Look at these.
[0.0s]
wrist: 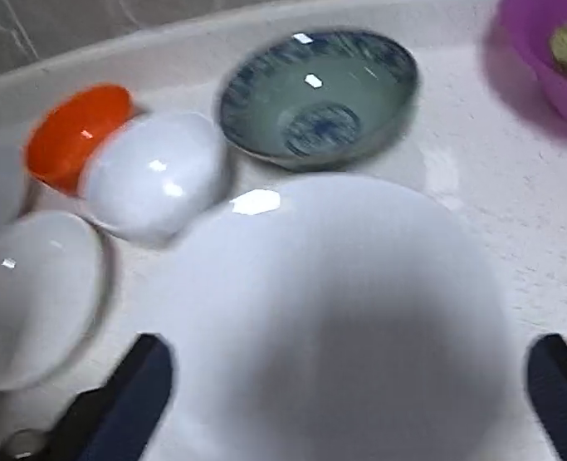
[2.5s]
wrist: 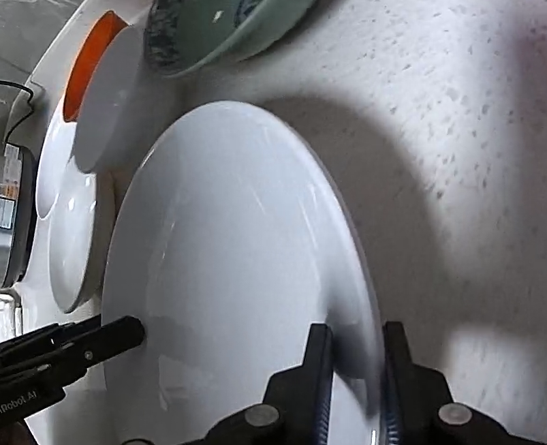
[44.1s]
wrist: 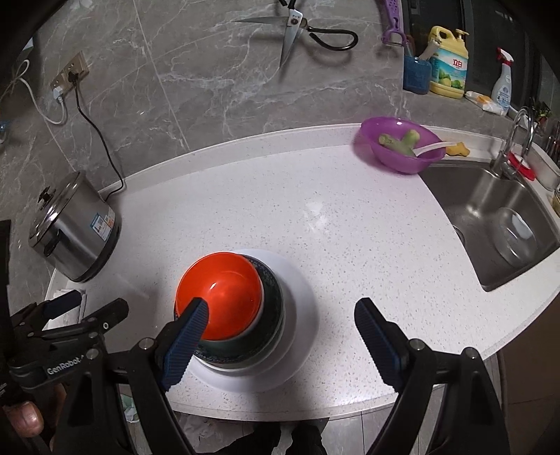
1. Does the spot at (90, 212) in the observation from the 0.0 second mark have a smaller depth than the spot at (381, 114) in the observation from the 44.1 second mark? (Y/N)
Y
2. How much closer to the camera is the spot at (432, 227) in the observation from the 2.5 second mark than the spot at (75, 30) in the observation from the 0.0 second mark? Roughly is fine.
11 inches
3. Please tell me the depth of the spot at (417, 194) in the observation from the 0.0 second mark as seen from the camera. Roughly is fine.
13 inches
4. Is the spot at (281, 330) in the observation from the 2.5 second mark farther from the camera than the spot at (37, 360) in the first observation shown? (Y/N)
N
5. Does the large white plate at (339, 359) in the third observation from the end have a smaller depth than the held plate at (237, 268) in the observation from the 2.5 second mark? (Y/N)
N
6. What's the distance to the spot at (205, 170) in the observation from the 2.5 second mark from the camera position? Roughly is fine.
8 inches
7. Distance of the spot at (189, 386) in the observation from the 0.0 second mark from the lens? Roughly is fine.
11 inches
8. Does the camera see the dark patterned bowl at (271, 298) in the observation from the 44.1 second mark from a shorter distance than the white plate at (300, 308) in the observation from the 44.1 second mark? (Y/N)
Y
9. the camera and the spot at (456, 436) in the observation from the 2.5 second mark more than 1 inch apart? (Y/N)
Y
